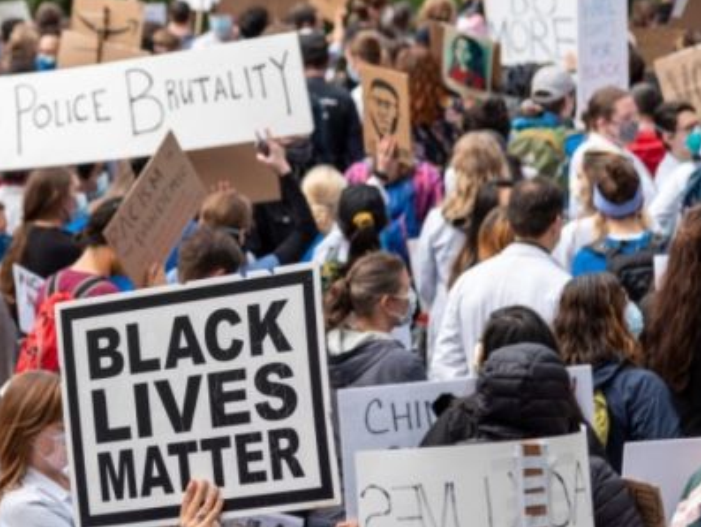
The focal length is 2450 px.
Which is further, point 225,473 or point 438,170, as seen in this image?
point 438,170

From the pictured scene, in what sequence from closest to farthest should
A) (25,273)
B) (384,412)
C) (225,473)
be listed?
(225,473), (384,412), (25,273)

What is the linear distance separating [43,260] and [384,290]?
6.95ft

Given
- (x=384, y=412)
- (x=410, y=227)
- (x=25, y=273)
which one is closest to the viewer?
(x=384, y=412)

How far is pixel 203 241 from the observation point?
28.5ft

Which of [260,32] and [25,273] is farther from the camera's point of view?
[260,32]

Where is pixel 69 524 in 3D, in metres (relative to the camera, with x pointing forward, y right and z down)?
(6.46, -0.74, 0.69)

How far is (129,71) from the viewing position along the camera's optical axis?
38.9ft

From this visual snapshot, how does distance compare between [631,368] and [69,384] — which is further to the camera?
[631,368]

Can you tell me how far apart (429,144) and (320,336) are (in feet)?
28.5

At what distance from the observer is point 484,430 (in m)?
6.15

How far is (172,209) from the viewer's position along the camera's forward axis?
9499 millimetres

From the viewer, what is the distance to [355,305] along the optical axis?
27.6 feet

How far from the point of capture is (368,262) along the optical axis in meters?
8.38

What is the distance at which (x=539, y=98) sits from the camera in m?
13.5

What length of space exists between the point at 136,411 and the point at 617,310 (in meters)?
2.36

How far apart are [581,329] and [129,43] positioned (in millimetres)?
9425

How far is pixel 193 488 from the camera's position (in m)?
5.70

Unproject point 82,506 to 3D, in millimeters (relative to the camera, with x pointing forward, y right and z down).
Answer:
(5936, -653, 591)

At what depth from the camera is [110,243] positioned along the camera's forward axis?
356 inches

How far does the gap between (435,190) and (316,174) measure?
0.69 meters

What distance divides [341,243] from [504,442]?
16.0 ft

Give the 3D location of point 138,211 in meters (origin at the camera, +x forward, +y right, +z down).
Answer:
(9.23, -0.80, -0.20)
